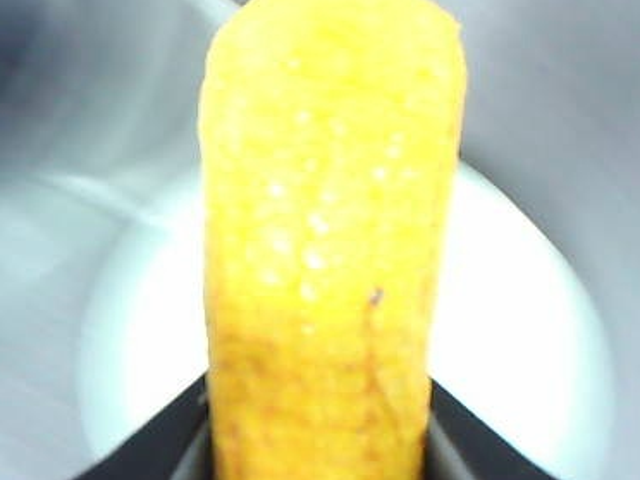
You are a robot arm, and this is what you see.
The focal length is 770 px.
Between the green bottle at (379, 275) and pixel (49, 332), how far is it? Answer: The camera can't see the green bottle from here.
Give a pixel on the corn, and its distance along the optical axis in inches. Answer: (327, 274), 3.7 inches
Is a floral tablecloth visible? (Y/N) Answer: N
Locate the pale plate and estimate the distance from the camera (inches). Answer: (535, 327), 13.6 inches
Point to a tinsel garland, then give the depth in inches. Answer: I can't tell, because I don't see any tinsel garland.
